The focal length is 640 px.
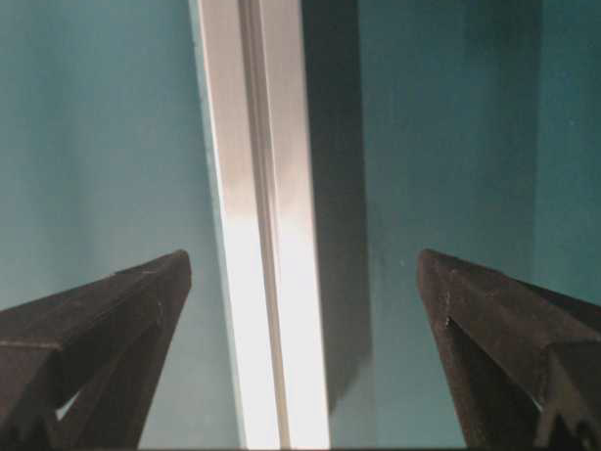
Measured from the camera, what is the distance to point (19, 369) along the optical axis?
0.265 feet

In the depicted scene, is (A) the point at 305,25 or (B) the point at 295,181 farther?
(A) the point at 305,25

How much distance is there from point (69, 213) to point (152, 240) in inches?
1.38

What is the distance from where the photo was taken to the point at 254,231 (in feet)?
0.644

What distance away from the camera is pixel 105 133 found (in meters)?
0.248

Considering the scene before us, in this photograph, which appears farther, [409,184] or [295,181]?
[409,184]

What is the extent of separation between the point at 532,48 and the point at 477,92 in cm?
2.5

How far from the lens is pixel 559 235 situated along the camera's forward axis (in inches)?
10.14

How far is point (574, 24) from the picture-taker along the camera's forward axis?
233mm

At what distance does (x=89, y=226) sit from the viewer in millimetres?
259

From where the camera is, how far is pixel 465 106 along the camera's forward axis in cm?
24.3

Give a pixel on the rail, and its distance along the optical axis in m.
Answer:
(263, 257), 0.200 m

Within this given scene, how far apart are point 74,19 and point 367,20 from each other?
0.108m

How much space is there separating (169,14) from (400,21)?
85 millimetres

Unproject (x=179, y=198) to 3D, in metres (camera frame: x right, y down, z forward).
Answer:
(-0.049, -0.011, 0.255)

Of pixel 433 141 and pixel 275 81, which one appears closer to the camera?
pixel 275 81

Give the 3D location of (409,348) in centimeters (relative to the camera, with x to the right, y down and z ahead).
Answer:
(4.7, 5.3, 27.4)

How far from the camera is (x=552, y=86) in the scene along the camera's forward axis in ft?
0.788
